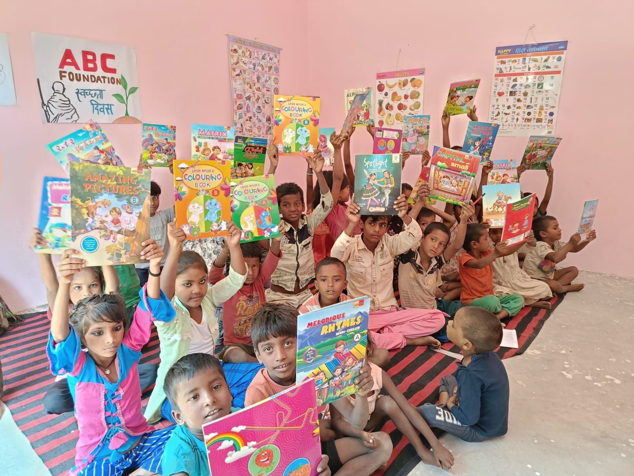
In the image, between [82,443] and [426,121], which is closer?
[82,443]

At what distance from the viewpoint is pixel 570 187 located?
4086 mm

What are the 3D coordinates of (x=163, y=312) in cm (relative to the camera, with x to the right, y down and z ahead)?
(-58, 28, 156)

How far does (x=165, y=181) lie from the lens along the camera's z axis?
4.02 m

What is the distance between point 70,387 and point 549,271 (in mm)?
3641

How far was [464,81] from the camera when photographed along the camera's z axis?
3.44m

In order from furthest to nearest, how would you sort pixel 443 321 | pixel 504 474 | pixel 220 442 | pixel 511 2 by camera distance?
pixel 511 2, pixel 443 321, pixel 504 474, pixel 220 442

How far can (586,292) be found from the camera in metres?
3.62

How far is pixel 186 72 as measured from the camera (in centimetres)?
418

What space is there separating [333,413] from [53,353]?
104 cm

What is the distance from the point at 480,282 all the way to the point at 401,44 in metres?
3.07

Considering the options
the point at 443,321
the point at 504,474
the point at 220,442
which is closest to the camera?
the point at 220,442

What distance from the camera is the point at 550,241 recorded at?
3.60 meters

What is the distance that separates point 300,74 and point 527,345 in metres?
4.42

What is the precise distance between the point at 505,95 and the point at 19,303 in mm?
4818

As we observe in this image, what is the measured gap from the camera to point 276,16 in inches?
200

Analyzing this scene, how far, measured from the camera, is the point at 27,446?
1.83 m

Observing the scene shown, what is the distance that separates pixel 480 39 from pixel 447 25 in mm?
404

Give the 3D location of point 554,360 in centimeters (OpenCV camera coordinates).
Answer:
(144, 74, 249)

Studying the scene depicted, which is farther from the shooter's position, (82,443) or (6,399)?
(6,399)

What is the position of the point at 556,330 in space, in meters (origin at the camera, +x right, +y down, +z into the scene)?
(1.69, 0.65, 2.90)

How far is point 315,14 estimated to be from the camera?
546cm

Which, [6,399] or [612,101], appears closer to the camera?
[6,399]
